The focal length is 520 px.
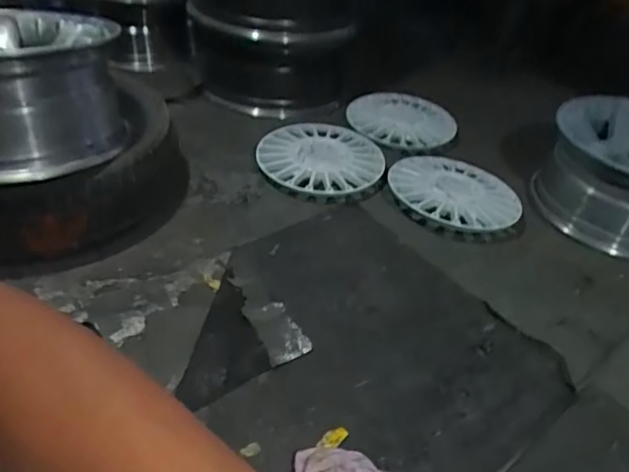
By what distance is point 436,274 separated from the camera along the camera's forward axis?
997 mm

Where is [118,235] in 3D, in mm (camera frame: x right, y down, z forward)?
(-389, -1, 1037)

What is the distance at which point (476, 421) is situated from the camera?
2.576 feet

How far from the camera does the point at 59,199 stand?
87.6 cm

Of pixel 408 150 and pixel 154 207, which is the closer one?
pixel 154 207

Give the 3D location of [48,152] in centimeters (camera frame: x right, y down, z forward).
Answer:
(-45.9, -14.4, 90.3)

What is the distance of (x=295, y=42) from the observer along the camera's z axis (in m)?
1.368

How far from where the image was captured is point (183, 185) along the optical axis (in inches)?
40.00

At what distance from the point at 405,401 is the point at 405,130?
0.823 meters

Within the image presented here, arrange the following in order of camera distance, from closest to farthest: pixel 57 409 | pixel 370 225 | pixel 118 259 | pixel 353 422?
pixel 57 409, pixel 353 422, pixel 118 259, pixel 370 225

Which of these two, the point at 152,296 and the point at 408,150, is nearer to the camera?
the point at 152,296

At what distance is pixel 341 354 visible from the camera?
0.881 m

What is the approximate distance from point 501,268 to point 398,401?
1.468ft

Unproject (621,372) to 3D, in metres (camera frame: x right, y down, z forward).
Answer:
(0.517, 0.230, 0.879)

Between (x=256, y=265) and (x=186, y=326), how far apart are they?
18.7 centimetres

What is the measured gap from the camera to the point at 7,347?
0.230m

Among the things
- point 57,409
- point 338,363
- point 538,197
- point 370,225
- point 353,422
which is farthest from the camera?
point 538,197

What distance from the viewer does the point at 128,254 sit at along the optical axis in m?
1.010

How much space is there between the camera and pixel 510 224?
1.140 m

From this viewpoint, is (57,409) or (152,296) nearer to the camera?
(57,409)

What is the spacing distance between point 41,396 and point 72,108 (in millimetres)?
717

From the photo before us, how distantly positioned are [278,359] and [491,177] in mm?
722

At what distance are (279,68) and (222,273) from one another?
1.982ft
